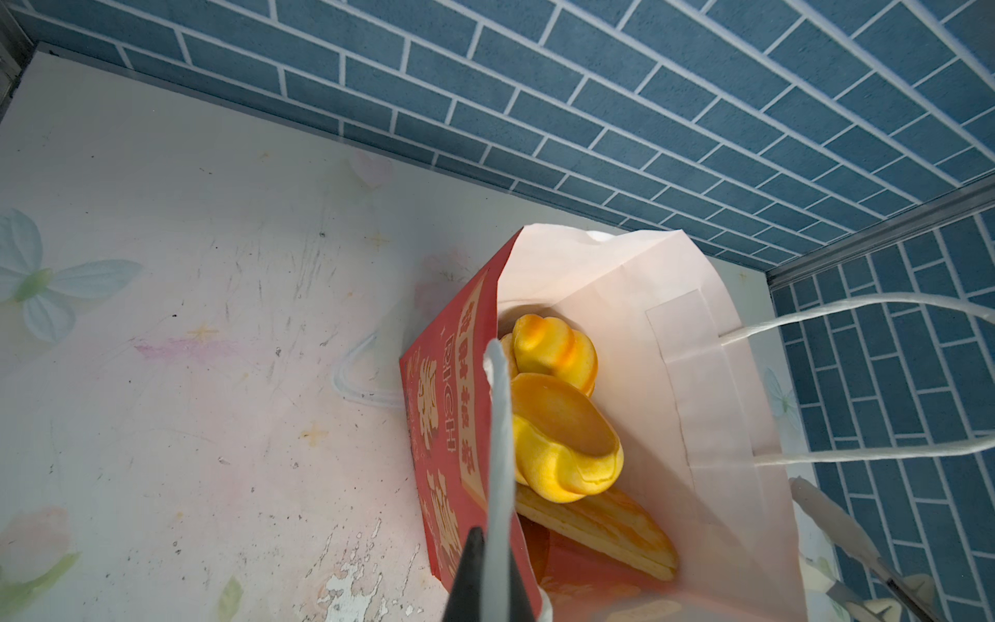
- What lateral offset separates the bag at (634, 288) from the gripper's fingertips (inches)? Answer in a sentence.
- The lateral shift required before the jaws line up with the bag at (634, 288) is 3.9 in right.
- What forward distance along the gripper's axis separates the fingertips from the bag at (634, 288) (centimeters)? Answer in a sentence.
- Along the gripper's pointing direction, the bag at (634, 288) lies ahead of the fingertips by 15.1 cm.
